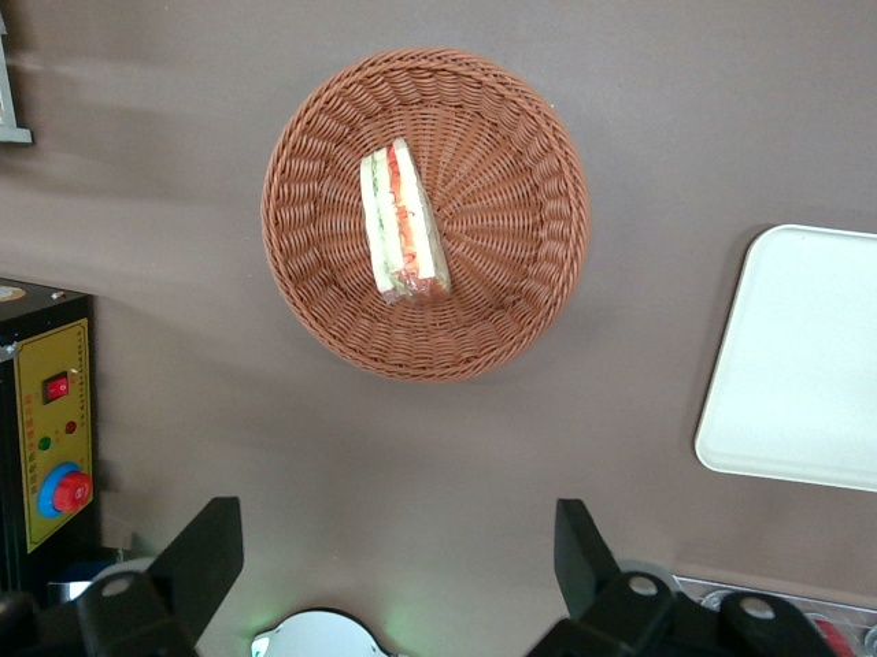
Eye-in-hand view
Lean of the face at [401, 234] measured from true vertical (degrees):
46
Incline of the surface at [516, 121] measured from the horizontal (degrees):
65
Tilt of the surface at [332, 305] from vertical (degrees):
33
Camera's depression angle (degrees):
73
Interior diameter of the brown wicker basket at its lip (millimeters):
273
